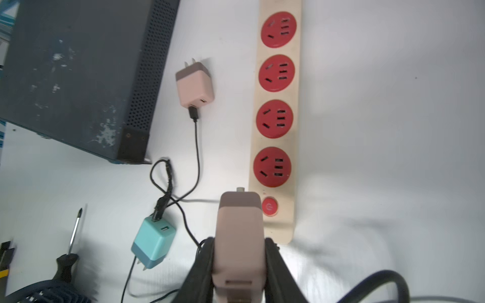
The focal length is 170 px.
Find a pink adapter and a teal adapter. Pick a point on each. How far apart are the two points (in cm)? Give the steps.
Pink adapter: pixel (194, 81), depth ≈ 21.6 cm
Teal adapter: pixel (152, 243), depth ≈ 21.3 cm
Gap in the image plane ≈ 19.7 cm
Depth gap = 21.6 − 21.3 = 0.3 cm
Total distance = √(gap in the image plane² + depth gap²) = √(19.7² + 0.3²) = 19.7 cm
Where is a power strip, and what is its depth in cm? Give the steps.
Position in the image: (275, 116)
Edges: (253, 120), (297, 122)
Size in the image = √((297 − 253)² + (122 − 120)²) = 44 px
Physical size ≈ 4.4 cm
Distance = focal length × physical size ÷ size in the image = 170 × 4.4 ÷ 44 = 17.0 cm
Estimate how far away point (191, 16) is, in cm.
26.4
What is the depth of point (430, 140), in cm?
15.0
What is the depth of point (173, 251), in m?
0.232
